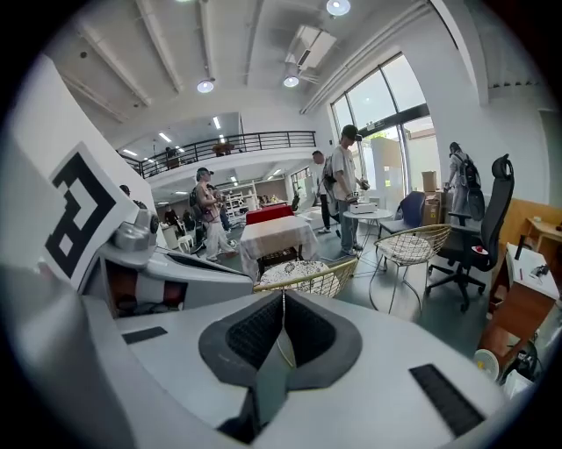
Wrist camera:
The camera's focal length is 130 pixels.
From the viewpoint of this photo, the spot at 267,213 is 2.06 m away.
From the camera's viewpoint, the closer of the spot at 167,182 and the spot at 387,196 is the spot at 387,196.
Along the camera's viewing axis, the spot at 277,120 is 4.66 m out.
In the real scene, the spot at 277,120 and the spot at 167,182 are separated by 4.96 m, point to point.
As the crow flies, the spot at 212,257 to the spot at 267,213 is 1.55 m.
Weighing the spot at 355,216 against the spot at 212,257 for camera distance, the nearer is the spot at 355,216.
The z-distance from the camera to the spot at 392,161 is 2.35 m.
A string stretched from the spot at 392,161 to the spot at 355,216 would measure 2.55 m.
